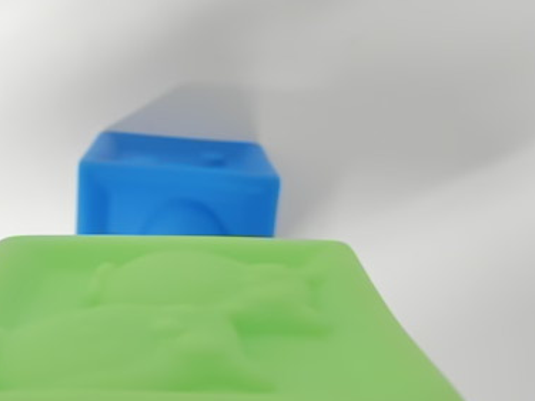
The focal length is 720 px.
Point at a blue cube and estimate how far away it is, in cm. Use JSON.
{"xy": [144, 184], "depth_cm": 19.5}
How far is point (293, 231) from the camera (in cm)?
24.8
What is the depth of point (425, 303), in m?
0.256
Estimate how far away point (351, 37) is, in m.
0.229
